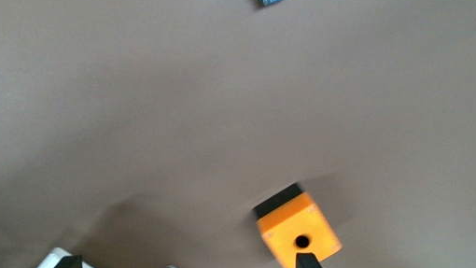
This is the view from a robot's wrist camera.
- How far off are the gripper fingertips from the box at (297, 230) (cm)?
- Around 30.3 cm, I'd say.
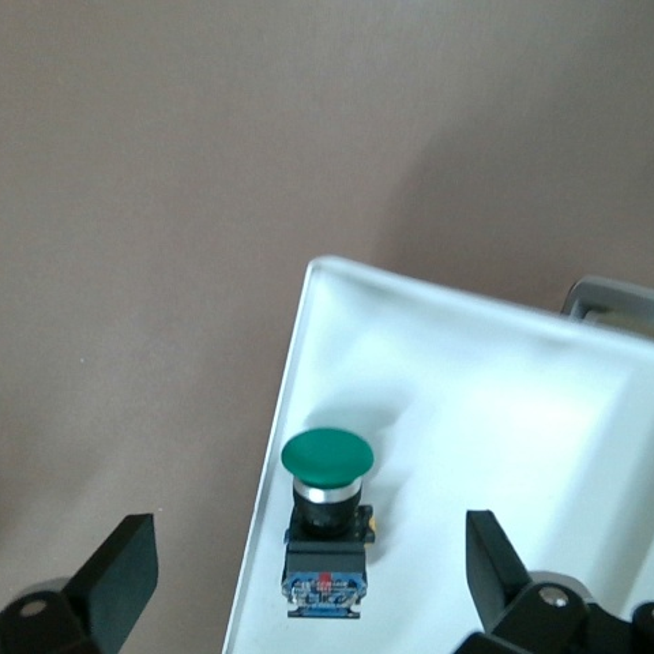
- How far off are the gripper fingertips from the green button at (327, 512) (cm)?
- Around 5.8 cm, I'd say.
